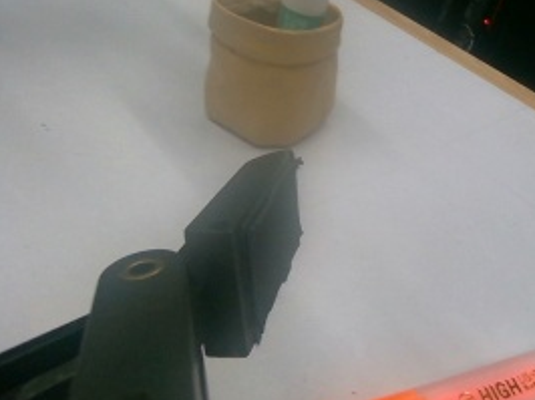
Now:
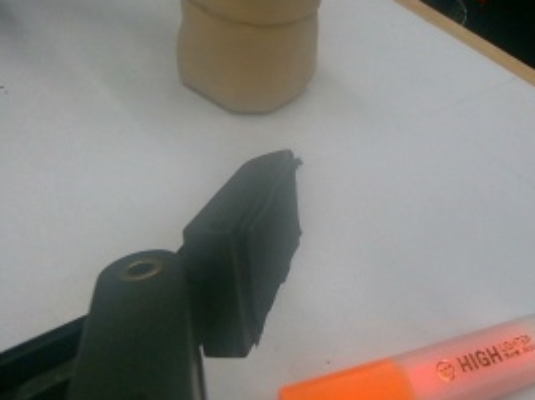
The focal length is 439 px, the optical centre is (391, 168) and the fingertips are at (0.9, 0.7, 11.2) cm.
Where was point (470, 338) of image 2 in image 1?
[490, 370]
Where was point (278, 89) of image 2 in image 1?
[298, 124]
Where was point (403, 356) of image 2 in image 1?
[426, 388]
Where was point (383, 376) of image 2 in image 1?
out of view
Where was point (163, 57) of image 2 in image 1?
[191, 94]
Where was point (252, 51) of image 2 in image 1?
[276, 89]
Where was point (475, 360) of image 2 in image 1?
[496, 392]
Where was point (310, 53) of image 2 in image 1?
[329, 90]
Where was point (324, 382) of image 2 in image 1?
out of view
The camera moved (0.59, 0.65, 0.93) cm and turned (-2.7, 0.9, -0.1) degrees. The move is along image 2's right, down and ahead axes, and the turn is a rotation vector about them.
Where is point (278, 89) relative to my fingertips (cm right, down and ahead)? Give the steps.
In image 1: (298, 124)
Lens distortion: small
Without the rotation = (298, 124) rotated by (2.7, -0.9, 0.1) degrees = (290, 103)
Parallax in y = 103 - 89 = 14 px
Pixels from centre = 103 - 168 = -65 px
Depth = (focal length · move down - pixels from centre · move ahead) / parallax = (439 · 0.65 - (-65) · 0.93) / 14 = (285.35 - (-60.45)) / 14 = 345.8 / 14 = 24.7 cm
Right of the camera = (x - centre x) · depth / focal length = (278 - 391) · 24.7 / 439 = -6.4 cm
Down from the camera = (y - centre y) · depth / focal length = (89 - 168) · 24.7 / 439 = -4.4 cm
Offset = (right, down, depth) - fingertips = (-6.4, -4.4, 24.7) - (0.9, 0.7, 11.2) = (-7.3, -5.1, 13.5) cm
Between the fingers? no
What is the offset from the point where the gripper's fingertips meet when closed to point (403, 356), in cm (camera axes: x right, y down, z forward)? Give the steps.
In image 1: (426, 388)
Lens distortion: small
Without the rotation = (426, 388) rotated by (2.7, -0.9, 0.1) degrees = (418, 363)
Parallax in x = 418 - 403 = 15 px
Pixels from centre = 418 - 391 = 27 px
Depth = (focal length · move right - pixels from centre · move ahead) / parallax = (439 · 0.59 - 27 · 0.93) / 15 = (259.01 - 25.11) / 15 = 233.9 / 15 = 15.6 cm
Right of the camera = (x - centre x) · depth / focal length = (403 - 391) · 15.6 / 439 = 0.4 cm
Down from the camera = (y - centre y) · depth / focal length = (356 - 168) · 15.6 / 439 = 6.7 cm
Offset = (right, down, depth) - fingertips = (0.4, 6.7, 15.6) - (0.9, 0.7, 11.2) = (-0.5, 6.0, 4.4) cm
Between the fingers? no
